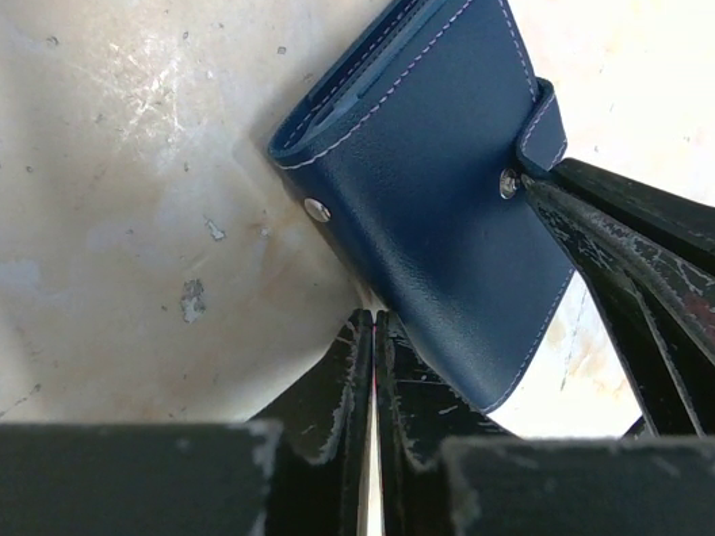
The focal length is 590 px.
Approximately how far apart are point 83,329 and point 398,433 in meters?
0.064

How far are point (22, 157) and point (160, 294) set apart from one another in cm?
3.5

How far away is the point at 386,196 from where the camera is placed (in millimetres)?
128

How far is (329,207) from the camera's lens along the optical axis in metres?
0.123

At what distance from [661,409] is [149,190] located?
0.129 metres

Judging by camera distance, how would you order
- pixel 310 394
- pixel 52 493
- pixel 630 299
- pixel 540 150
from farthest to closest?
pixel 540 150 > pixel 630 299 > pixel 310 394 > pixel 52 493

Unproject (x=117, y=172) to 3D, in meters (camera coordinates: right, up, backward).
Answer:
(-0.043, 0.017, -0.106)

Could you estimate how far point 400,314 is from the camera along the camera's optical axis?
14.4 cm

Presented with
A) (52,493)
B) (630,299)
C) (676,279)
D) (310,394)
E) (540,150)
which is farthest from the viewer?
(540,150)

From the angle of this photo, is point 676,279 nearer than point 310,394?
No

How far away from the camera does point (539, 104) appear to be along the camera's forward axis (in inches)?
6.30

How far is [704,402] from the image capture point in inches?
4.82

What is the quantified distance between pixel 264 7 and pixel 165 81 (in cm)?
2.6

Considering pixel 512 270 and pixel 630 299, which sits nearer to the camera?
pixel 630 299

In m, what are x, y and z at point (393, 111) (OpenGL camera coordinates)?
(0.008, 0.033, -0.124)

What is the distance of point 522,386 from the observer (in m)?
0.219

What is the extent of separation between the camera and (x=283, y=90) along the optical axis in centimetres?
12.4

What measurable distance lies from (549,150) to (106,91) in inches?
4.62

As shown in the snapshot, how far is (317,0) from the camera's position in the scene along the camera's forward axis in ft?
0.408

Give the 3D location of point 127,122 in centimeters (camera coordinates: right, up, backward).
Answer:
(-4.1, 2.6, -10.5)

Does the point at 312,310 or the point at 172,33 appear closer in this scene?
the point at 172,33

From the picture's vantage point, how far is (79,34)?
96mm

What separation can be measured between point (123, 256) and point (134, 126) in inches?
0.94
